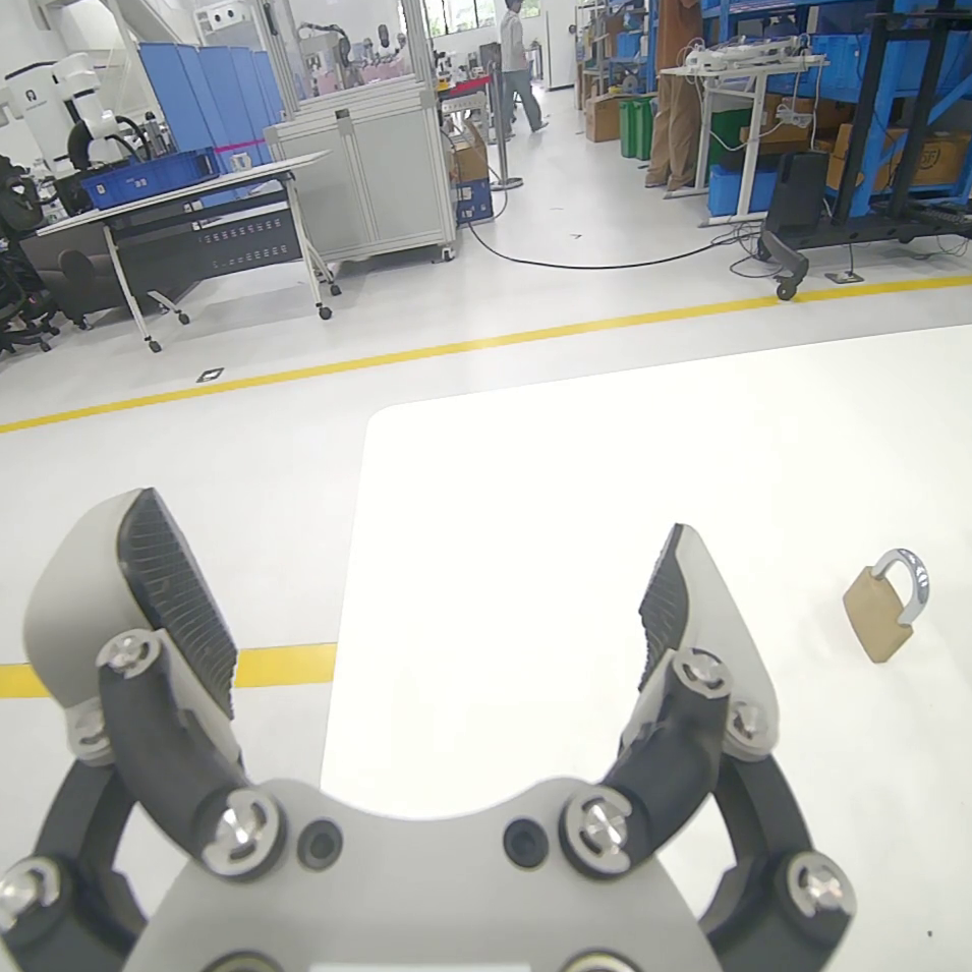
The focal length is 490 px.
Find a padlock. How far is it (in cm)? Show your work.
Position in the image: (878, 618)
Edge pixels: (859, 575), (911, 623)
Size in pixels = √((911 − 859)² + (623 − 575)²) = 71 px
Actual size ≈ 3.7 cm
Distance from the camera = focal length × actual size ÷ size in pixels = 490 × 3.7 ÷ 71 = 25.5 cm
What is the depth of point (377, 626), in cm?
33.6
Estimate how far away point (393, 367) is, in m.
2.104
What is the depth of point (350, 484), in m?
1.593
